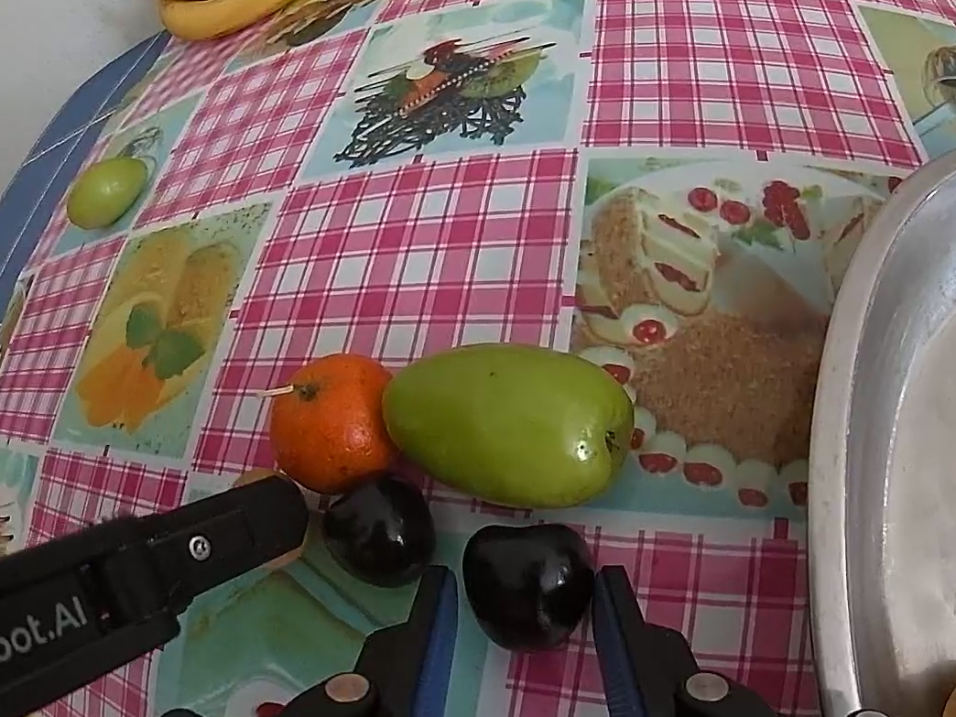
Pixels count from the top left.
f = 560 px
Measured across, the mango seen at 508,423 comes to 1.3 inches.
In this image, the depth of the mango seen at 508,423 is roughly 4.4 inches.
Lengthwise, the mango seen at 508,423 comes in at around 2.2 inches.
